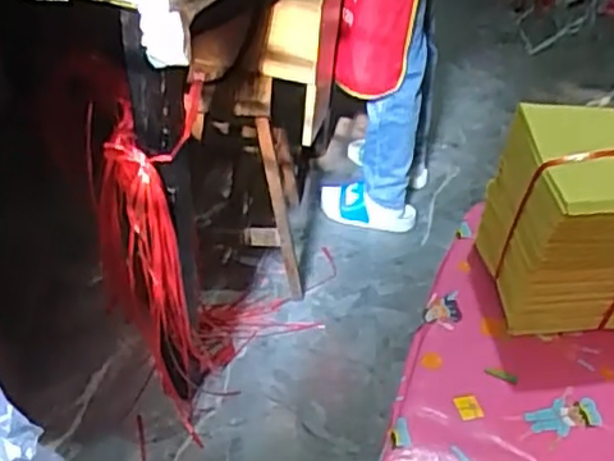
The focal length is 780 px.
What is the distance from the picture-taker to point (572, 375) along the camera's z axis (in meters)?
0.593

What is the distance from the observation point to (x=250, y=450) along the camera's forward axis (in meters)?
1.421

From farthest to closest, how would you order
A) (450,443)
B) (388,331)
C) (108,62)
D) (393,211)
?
(393,211) > (388,331) > (108,62) > (450,443)

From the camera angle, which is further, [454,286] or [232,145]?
[232,145]

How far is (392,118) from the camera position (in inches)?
66.46

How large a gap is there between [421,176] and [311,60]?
1.858 ft

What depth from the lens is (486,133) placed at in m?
2.289

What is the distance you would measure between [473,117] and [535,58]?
15.22 inches

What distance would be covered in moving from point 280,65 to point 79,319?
2.074ft

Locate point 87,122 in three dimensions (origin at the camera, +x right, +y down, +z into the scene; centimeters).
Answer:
(-40.6, -19.8, 150.0)

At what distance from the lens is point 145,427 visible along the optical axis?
1.435 meters

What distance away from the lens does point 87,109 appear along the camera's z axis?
1467 mm

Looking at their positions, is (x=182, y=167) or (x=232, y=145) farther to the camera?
(x=232, y=145)

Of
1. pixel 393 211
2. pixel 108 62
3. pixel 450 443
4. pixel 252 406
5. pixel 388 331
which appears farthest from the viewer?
pixel 393 211

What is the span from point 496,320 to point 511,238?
71 mm

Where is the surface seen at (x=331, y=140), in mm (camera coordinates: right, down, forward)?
(68, -238, 2117)

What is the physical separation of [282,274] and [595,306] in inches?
46.86

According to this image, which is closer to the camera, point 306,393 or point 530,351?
point 530,351

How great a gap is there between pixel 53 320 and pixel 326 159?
0.863 m

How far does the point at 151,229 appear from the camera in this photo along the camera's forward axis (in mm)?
1212

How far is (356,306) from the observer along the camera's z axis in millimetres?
1704

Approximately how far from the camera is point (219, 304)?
172.2cm

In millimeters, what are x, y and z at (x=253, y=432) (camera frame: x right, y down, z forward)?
(-100, 379, 1452)
